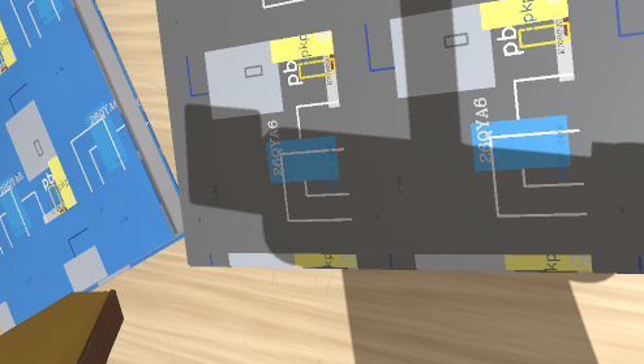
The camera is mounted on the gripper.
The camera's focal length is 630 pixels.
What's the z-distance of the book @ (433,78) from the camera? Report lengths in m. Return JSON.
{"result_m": 0.218}
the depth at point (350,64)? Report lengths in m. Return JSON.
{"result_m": 0.234}
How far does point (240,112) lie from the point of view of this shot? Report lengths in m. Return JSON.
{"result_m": 0.262}
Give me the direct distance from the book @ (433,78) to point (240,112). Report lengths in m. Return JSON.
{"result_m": 0.085}
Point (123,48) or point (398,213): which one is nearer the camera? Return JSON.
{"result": "point (398,213)"}
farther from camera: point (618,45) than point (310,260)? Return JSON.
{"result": false}
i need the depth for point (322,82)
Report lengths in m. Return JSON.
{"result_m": 0.241}
